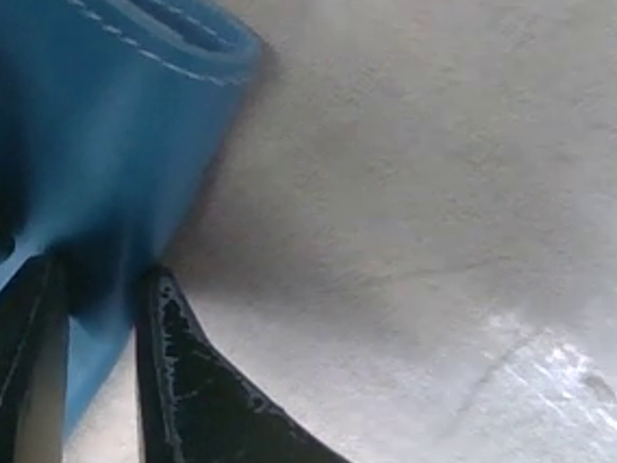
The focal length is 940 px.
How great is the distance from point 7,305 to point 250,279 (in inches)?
1.72

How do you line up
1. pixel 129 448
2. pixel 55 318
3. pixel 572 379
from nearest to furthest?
pixel 55 318 → pixel 572 379 → pixel 129 448

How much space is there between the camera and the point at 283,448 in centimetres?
8.1

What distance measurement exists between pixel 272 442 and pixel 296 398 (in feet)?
0.25

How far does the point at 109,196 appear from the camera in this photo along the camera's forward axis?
0.442 ft

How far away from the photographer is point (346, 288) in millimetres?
146

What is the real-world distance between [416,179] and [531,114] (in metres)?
0.02

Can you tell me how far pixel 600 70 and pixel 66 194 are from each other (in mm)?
75

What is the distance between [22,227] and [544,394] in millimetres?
81

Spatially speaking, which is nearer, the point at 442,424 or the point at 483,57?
the point at 483,57

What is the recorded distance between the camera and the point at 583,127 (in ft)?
0.41

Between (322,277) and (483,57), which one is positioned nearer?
(483,57)

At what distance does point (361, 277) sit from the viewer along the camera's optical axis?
14.4 cm

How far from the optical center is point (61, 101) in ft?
0.42

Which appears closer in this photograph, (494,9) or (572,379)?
(494,9)

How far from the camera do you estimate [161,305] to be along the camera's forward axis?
0.393ft

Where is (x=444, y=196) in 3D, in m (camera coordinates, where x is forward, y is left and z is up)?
(0.135, -0.018, 0.005)

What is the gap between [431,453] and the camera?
0.15m

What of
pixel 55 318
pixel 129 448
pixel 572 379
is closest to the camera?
pixel 55 318

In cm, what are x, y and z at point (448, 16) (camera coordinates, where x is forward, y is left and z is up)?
(12.3, -1.8, 2.8)

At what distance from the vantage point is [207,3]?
130 mm

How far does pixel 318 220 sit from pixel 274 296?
0.02 meters

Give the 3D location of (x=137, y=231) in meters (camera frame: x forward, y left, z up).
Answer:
(0.139, 0.026, 0.000)
